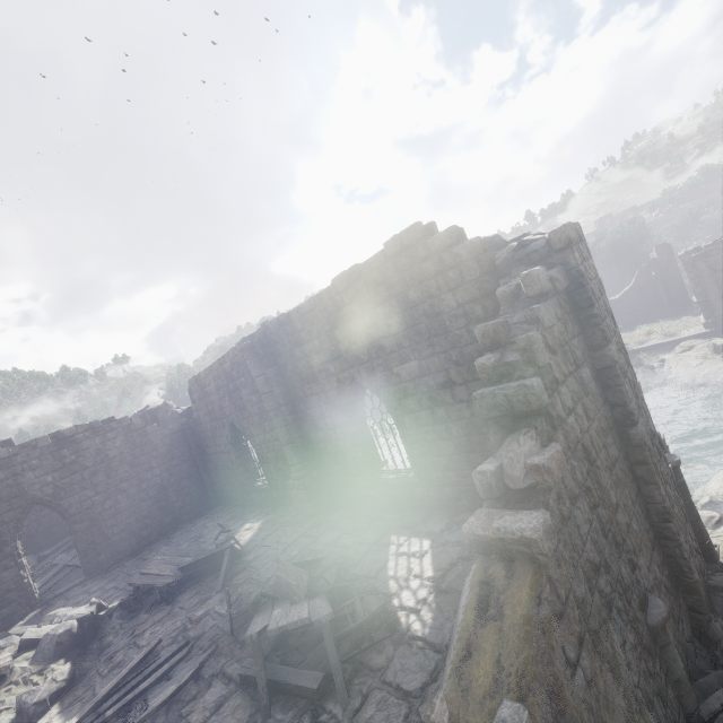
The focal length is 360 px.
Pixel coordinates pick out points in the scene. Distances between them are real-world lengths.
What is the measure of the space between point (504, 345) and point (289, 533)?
10.2 meters

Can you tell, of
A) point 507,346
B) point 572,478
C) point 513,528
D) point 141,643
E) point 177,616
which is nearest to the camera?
point 513,528

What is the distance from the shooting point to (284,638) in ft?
23.5

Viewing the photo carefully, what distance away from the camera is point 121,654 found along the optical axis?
893cm

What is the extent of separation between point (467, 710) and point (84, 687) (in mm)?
10036

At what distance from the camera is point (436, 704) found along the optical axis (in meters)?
2.99

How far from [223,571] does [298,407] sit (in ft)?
17.5

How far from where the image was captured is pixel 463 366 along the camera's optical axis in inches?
324

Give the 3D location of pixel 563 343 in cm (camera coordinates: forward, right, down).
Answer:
(550, 307, -27)

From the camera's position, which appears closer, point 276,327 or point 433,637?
point 433,637

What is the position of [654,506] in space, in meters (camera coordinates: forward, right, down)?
(6.29, 5.10, 2.53)

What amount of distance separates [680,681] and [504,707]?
4.36 meters

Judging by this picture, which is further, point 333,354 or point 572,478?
point 333,354

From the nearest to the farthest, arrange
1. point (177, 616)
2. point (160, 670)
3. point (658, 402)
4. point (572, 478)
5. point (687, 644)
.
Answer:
point (572, 478) < point (687, 644) < point (160, 670) < point (177, 616) < point (658, 402)

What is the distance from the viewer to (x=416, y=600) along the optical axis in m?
6.80

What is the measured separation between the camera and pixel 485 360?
194 inches

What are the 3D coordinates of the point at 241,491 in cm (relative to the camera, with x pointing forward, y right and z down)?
(1770, -589, 639)

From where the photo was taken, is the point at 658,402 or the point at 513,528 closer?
the point at 513,528

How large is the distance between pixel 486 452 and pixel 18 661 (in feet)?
41.9

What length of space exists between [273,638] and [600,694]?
6048 millimetres

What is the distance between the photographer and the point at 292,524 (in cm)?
1280

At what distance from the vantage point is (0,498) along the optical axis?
47.9 ft

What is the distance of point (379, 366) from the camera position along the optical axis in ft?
32.2
